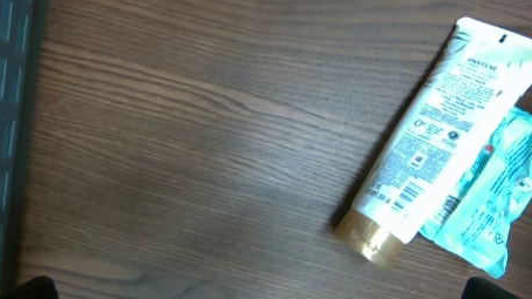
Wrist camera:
Which piece, left or right, would the white tube land in if the picture were sliced top to bottom at a point between the white tube and the gold cap at x=361, y=232?
(a) right (b) left
Answer: (a)
If you wanted to hide one of these under the other, which would go underneath, the gold cap at x=361, y=232 or the white tube?
(a) the white tube (b) the gold cap
Answer: (b)
Suppose the gold cap at x=361, y=232 stays put and the teal packet at x=527, y=149 gets nudged toward it. Seen from the camera, does the teal packet at x=527, y=149 slide right or left?
(a) right (b) left
Answer: (b)
If the white tube rested centered on top of the gold cap at x=361, y=232, would it hide the gold cap at x=361, y=232 from a camera looking straight down?
(a) yes (b) no
Answer: (a)
To get the white tube more centred, should the arm rotate the camera a bit right?
(a) yes (b) no
Answer: (a)
To centre the teal packet at x=527, y=149 in view, should the wrist camera pan right or left?
(a) left (b) right
Answer: (b)
